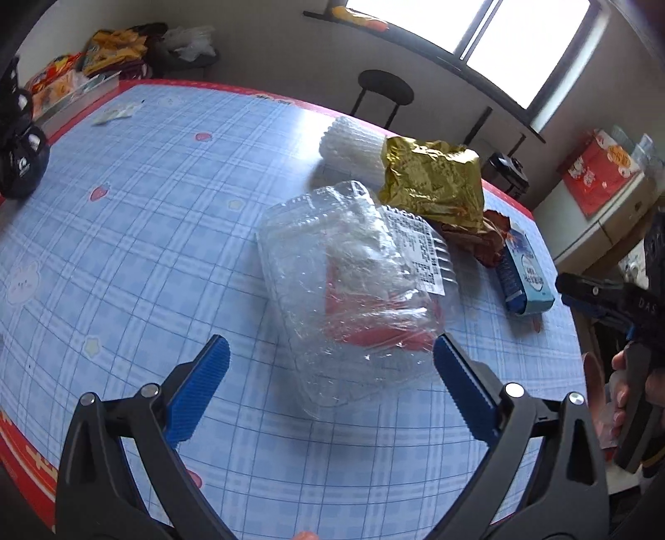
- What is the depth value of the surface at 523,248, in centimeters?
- 33 cm
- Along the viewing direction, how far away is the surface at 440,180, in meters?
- 0.27 m
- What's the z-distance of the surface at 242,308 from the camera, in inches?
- 7 in
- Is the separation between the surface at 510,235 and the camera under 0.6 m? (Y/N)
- Y
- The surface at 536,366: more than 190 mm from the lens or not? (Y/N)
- Y
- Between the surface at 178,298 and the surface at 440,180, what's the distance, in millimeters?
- 292 mm
